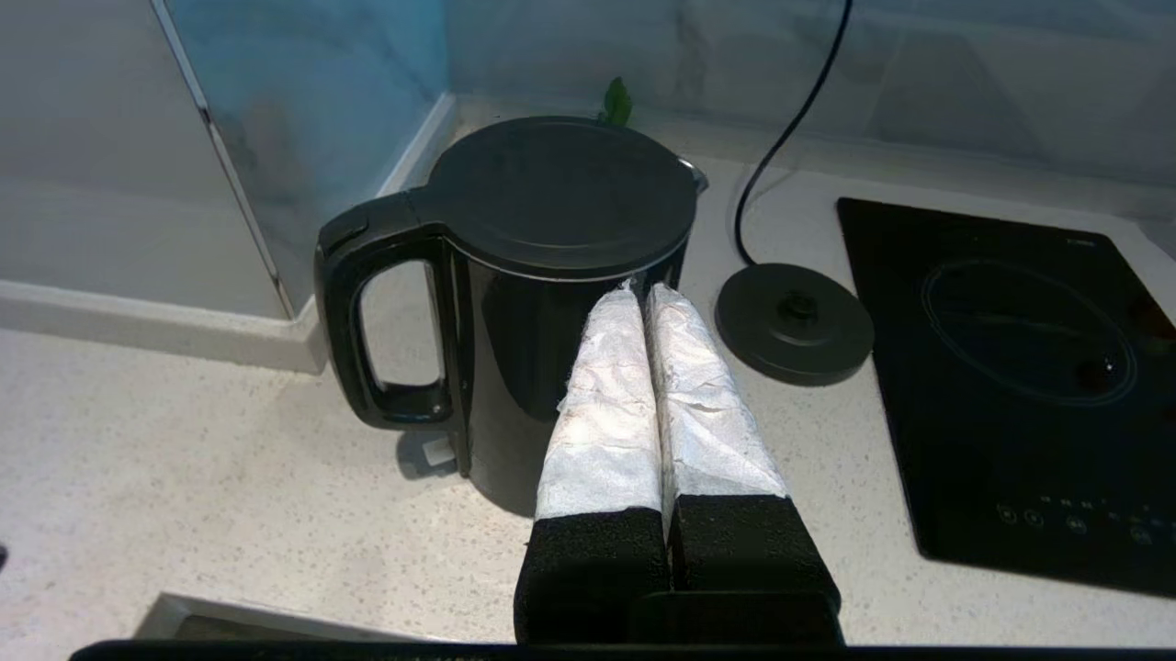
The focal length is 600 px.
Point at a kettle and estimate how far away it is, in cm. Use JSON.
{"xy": [548, 214], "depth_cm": 26.3}
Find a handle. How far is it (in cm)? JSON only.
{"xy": [378, 237], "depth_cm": 24.7}
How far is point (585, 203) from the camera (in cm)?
27.0
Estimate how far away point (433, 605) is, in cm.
36.2
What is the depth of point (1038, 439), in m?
0.467
